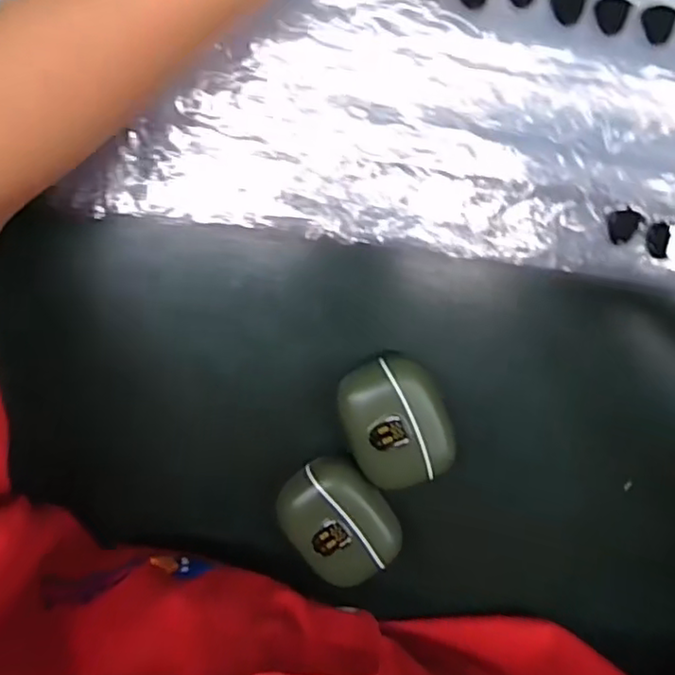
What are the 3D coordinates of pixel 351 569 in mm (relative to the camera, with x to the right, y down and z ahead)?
(6, 108, 296)

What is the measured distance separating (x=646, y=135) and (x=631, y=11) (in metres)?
0.053

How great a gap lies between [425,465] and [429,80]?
170mm

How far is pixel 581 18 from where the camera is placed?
0.275 m

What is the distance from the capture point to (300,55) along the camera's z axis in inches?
10.92

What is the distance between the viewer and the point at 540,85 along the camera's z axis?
28.0cm

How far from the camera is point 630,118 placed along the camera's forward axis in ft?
0.933

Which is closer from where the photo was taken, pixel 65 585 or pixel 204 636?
pixel 204 636

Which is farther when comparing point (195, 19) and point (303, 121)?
point (303, 121)

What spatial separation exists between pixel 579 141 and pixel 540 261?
0.056 m

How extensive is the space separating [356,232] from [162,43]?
4.61 inches

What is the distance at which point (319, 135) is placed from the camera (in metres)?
0.281

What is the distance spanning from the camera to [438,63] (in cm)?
27.8

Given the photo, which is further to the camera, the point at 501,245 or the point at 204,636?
the point at 501,245

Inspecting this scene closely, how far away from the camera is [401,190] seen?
29.0cm

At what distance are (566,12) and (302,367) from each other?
7.70 inches

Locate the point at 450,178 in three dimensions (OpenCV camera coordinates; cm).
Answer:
(5.1, -7.2, 28.8)

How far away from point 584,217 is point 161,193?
0.194 meters

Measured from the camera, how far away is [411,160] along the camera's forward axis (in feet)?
0.936

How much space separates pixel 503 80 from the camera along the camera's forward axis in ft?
0.915

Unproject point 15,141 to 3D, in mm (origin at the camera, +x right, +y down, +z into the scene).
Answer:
(-104, -64, 206)
